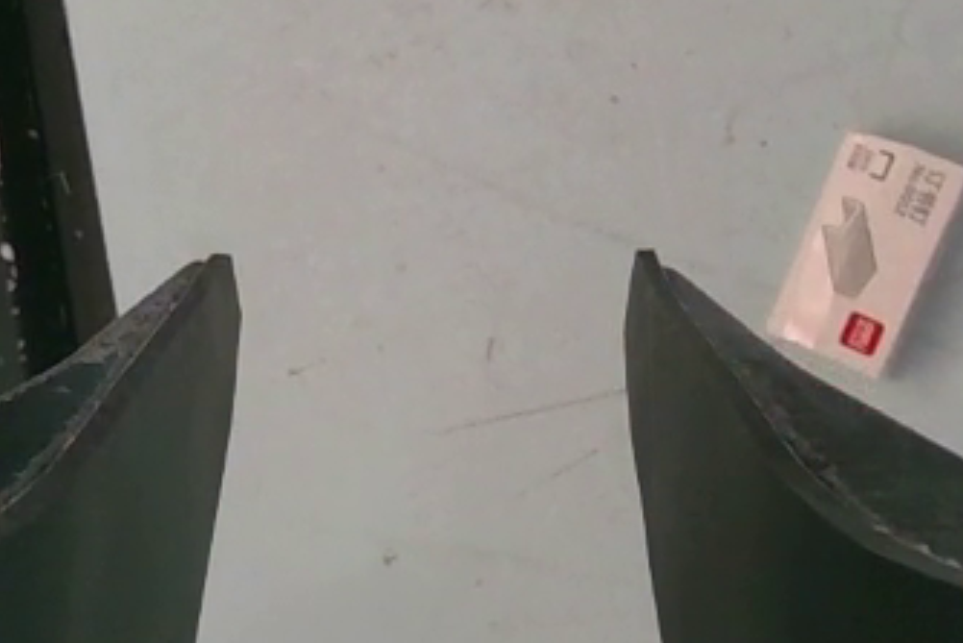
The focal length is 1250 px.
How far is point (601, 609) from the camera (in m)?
0.32
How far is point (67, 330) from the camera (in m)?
0.40
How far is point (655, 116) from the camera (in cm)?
33.8
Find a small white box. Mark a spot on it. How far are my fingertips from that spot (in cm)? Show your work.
Where the fingertips would meet: at (426, 294), depth ≈ 14.9 cm
Small white box: at (892, 194), depth ≈ 29.5 cm
Forward = object depth - fingertip depth = 29.5 - 14.9 = 14.6 cm
Right of the fingertips ≈ 10.9 cm
Down from the fingertips ≈ -0.7 cm
Distance = √(forward² + right² + down²) = √(14.6² + 10.9² + (-0.7)²) = 18.2 cm
